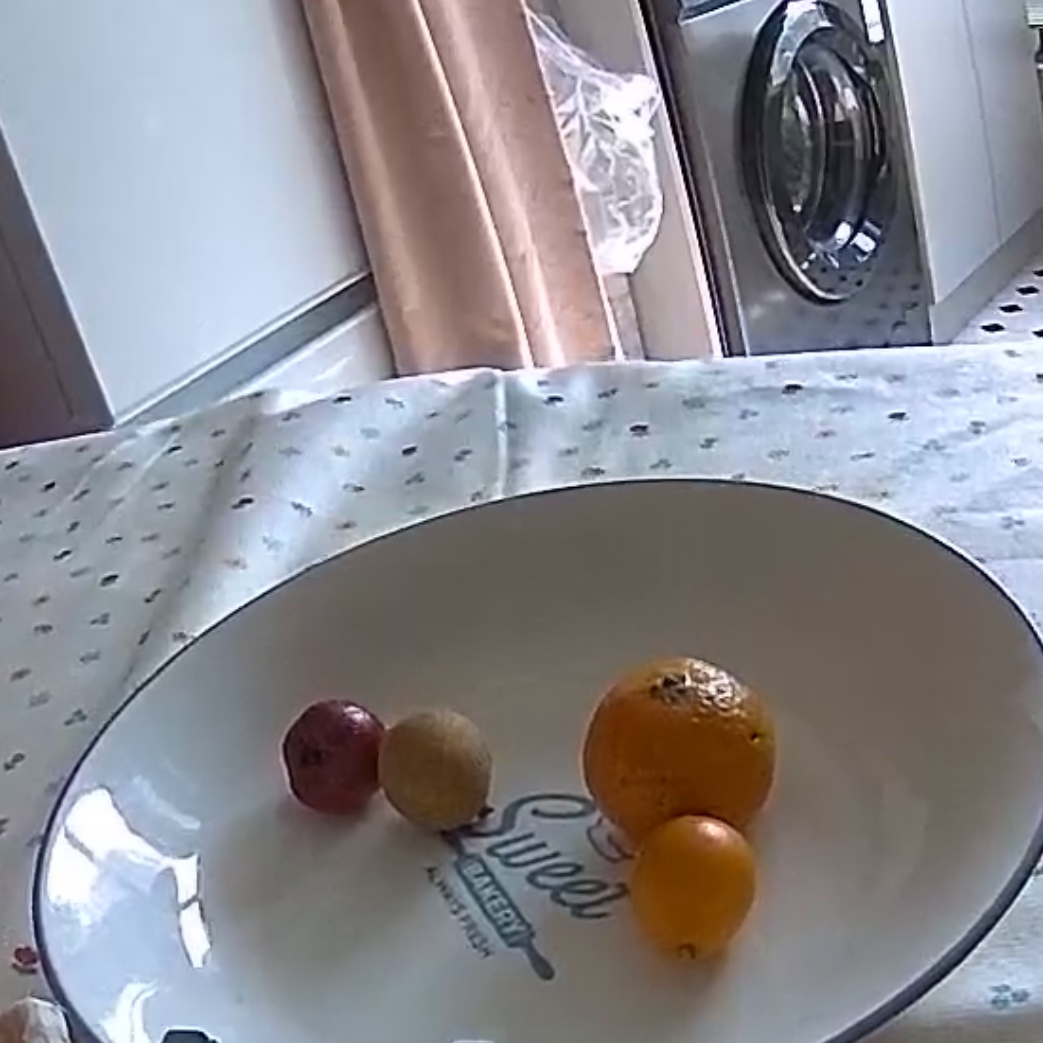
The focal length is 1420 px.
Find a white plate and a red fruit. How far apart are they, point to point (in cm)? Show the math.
White plate: at (322, 945), depth ≈ 29.8 cm
Red fruit: at (334, 739), depth ≈ 32.2 cm
Offset across the image ≈ 4.4 cm
Depth offset = 32.2 - 29.8 = 2.4 cm
Distance = √(offset across the image² + depth offset²) = √(4.4² + 2.4²) = 5.0 cm
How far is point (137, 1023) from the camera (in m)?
0.257
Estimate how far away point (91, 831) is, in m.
0.306
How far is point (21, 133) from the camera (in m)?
1.016
